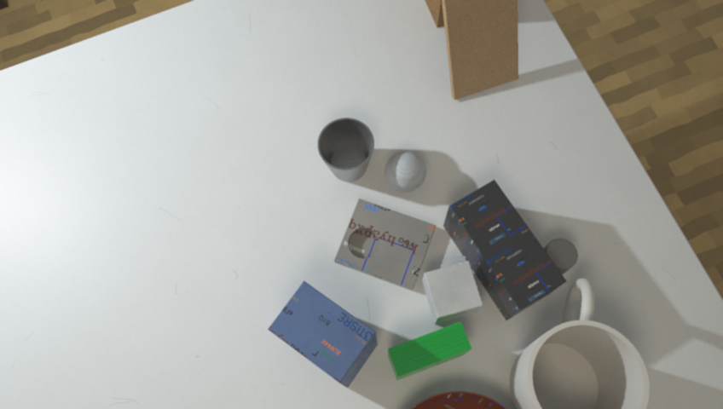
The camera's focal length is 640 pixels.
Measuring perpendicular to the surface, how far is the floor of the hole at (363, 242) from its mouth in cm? ~1.0 cm.
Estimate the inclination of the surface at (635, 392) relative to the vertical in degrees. ~2 deg.
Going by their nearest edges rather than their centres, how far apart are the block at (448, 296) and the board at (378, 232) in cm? ~0.5 cm.
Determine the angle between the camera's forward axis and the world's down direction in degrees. ~18 deg.
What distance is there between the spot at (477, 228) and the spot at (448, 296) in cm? ~6.4 cm.
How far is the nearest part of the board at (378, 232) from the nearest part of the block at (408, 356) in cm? ~4.7 cm.
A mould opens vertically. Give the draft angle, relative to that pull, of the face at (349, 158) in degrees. ~90 deg.
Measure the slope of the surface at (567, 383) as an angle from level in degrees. ~0 deg.
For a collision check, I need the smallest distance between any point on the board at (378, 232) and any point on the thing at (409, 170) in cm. ~1.9 cm.
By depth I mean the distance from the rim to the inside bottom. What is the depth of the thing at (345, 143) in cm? ~4.6 cm.
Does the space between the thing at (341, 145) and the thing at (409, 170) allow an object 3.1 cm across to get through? No.
